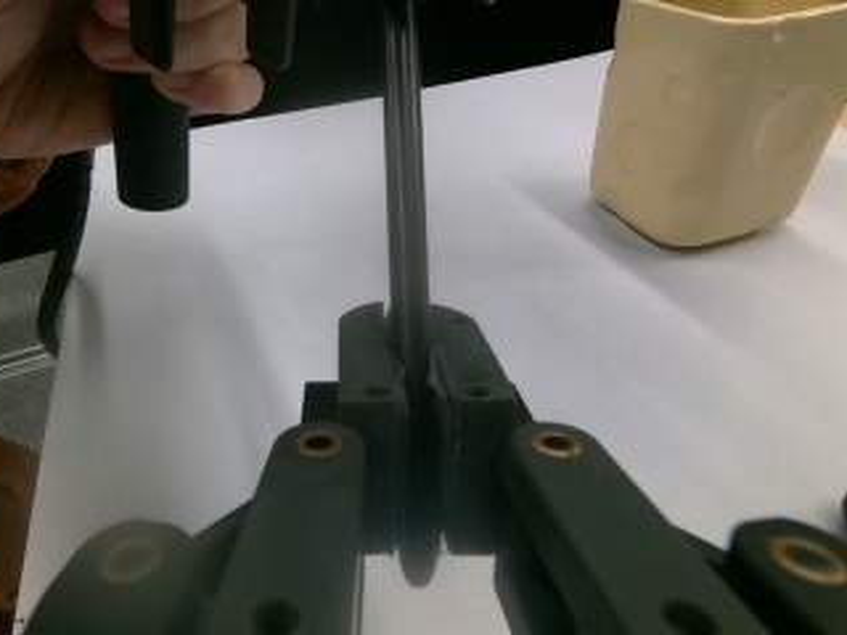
<question>Should a gripper that must stay clear of the smooth round black handle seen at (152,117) avoid moving left from the cup, as seen by the camera?</question>
<answer>Yes.</answer>
<question>To bring the cup toward the smooth round black handle, should the gripper drag it rightward in the image?</question>
<answer>No.</answer>
